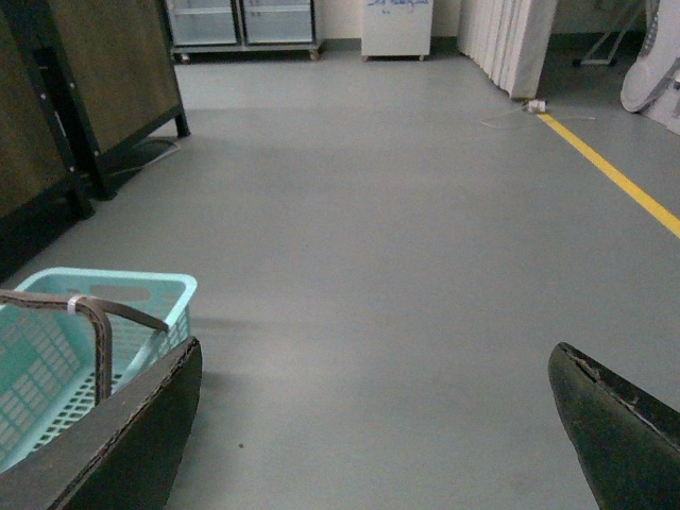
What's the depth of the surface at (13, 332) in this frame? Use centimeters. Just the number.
60.6
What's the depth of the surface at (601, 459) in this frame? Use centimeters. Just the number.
8.2
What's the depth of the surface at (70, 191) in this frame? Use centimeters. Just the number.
119.8
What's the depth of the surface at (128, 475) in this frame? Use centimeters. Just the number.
7.1
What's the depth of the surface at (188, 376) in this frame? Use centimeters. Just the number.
9.0
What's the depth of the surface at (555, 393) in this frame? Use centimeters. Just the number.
9.8
